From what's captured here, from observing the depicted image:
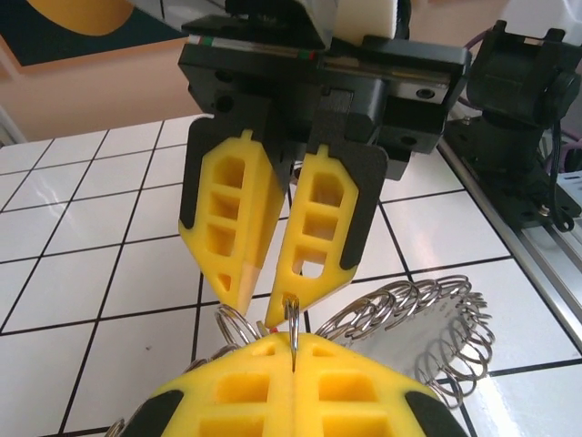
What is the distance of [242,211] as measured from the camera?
12.1 centimetres

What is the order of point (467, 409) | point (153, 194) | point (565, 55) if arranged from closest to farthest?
point (467, 409)
point (565, 55)
point (153, 194)

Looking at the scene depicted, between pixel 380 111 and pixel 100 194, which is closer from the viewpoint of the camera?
pixel 380 111

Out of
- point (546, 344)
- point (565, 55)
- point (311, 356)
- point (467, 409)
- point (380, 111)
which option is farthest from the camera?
point (565, 55)

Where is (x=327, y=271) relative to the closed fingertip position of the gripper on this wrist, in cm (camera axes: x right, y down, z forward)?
(1.1, -1.8, 2.3)

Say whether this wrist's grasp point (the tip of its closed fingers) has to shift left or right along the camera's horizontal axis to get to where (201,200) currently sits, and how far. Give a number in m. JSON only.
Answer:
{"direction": "left", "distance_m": 0.031}

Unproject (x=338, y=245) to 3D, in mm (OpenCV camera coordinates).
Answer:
(16, 8, 115)

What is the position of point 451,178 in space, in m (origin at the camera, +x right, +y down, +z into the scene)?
(0.192, -0.049, 0.423)

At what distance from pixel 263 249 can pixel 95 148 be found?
559 mm

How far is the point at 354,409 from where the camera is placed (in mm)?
60

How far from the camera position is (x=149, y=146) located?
22.48 inches

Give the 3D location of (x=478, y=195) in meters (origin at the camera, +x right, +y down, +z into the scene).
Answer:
(0.211, -0.028, 0.398)

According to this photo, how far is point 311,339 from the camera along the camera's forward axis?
86 millimetres

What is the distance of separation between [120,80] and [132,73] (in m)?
0.027

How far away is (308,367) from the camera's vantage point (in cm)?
7.3

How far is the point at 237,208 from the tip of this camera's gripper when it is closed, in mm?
56

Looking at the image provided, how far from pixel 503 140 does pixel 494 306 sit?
0.181 m

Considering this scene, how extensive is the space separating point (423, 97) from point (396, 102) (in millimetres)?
11

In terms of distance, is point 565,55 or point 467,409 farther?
point 565,55

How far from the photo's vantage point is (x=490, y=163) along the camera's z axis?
0.402 meters

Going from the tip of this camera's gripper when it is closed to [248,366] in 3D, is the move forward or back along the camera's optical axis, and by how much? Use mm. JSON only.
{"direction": "back", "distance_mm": 20}

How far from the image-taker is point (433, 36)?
2.044ft

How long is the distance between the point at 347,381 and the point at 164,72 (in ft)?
2.197

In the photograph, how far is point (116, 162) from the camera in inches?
21.65

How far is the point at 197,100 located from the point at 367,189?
8.3 centimetres

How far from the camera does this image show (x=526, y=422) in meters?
0.240

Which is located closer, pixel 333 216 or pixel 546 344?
pixel 333 216
